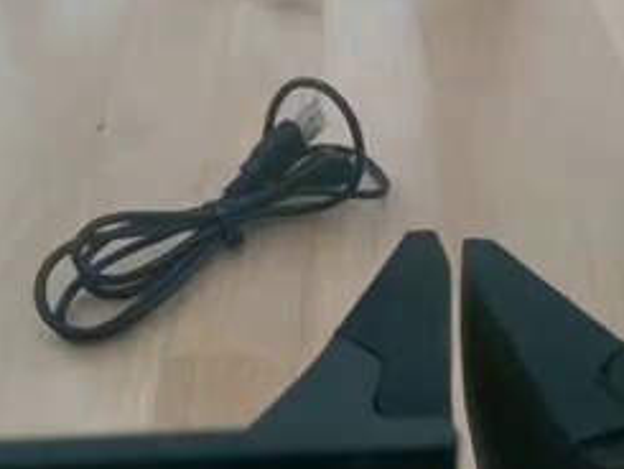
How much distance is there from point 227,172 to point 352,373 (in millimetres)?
261

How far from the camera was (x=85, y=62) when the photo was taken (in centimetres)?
38.6

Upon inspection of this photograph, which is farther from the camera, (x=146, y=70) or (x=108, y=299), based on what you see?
(x=146, y=70)

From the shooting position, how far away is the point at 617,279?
0.279m

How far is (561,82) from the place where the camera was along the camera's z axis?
1.189ft

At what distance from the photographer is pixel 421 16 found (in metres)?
0.406

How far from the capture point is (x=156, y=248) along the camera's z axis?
11.65 inches

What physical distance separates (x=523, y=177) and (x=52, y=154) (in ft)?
0.615

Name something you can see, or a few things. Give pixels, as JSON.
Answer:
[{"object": "black cable", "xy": [212, 215]}]

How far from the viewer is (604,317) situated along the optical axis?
26.8 centimetres

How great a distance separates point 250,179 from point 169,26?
140 mm

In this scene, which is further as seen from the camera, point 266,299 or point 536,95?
point 536,95

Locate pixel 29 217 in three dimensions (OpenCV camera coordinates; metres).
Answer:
(-0.102, -0.007, 0.314)

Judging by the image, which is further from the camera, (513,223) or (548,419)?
(513,223)

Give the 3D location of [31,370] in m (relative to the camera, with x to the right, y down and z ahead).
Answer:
(-0.084, 0.040, 0.266)

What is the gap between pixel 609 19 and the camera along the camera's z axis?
0.401m

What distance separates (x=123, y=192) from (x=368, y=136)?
0.099m

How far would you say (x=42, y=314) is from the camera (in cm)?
27.0
